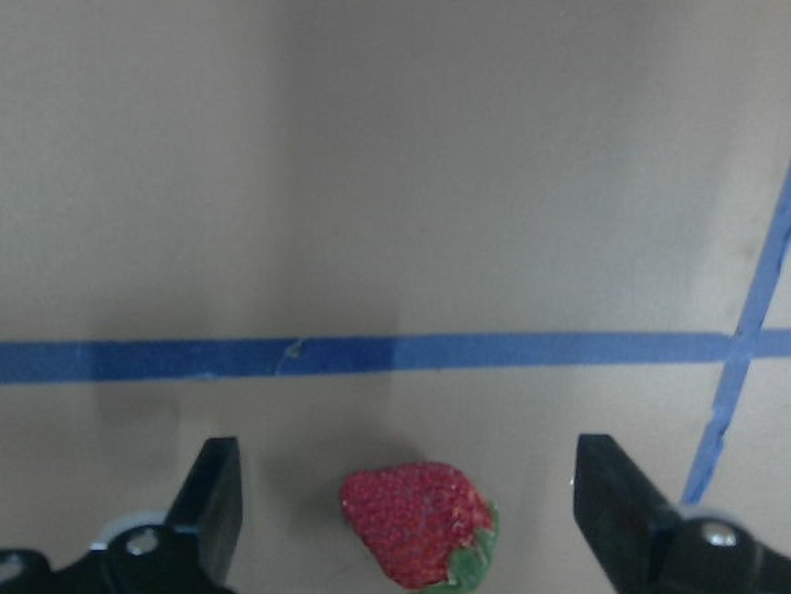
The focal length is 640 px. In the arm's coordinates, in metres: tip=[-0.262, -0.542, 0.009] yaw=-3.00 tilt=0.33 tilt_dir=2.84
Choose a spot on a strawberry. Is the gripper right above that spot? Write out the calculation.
Strawberry: pixel (419, 514)
Spot straight below the gripper: (393, 439)
Error right in the picture ≈ 0.000 m
Error up in the picture ≈ -0.009 m
Picture right, in the arm's axes = (cos(yaw), sin(yaw)) = (cos(-3.00), sin(-3.00)) = (-0.990, -0.141)
Picture up, in the arm's axes = (-sin(yaw), cos(yaw)) = (0.141, -0.990)
Move = error right × picture right + error up × picture up = 0.000 × (-0.990, -0.141) + (-0.009) × (0.141, -0.990) = (-0.001, 0.009) m
New position = tip + move = (-0.262, -0.542) + (-0.001, 0.009) = (-0.263, -0.533) m
Length of the move = √((-0.001)² + 0.009²) = 0.009 m
Lined up (within 0.02 m)? 0.009 < 0.02, so yes
